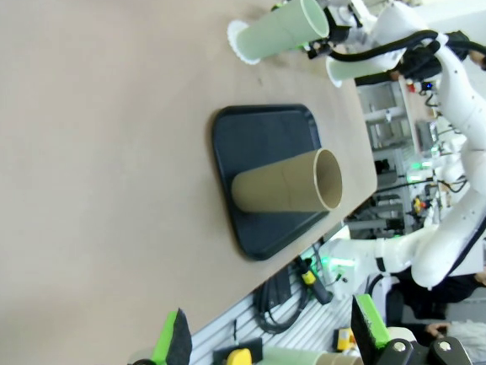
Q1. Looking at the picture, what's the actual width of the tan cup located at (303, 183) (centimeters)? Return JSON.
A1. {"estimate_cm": 7.1}

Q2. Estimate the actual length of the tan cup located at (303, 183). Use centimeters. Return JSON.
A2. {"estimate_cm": 16.8}

